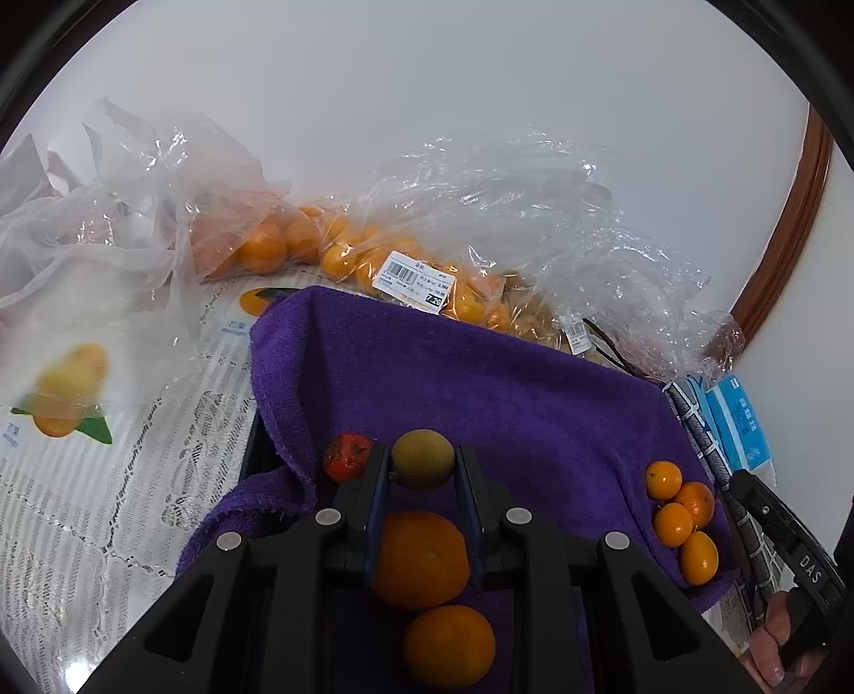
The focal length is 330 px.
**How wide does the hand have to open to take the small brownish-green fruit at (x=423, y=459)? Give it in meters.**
0.022 m

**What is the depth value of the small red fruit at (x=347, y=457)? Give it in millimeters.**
127 mm

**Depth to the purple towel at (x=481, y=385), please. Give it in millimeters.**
214 mm

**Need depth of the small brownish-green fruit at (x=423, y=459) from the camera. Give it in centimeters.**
10.8 cm

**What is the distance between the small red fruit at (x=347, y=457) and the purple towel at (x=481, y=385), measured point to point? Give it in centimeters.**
11.4 cm

